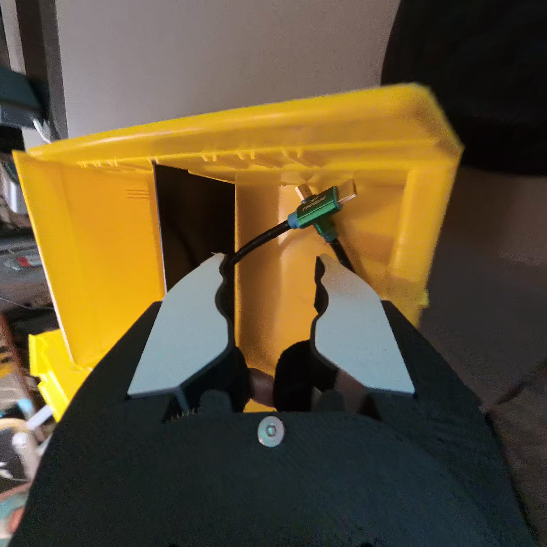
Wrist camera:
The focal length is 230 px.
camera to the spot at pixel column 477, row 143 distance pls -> 108 millimetres.
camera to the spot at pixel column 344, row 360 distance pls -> 68 millimetres.
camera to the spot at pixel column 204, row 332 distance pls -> 78 millimetres.
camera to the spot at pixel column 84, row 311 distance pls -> 242 millimetres.
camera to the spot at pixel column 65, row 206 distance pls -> 209 millimetres.
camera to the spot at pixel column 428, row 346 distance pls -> 72 millimetres.
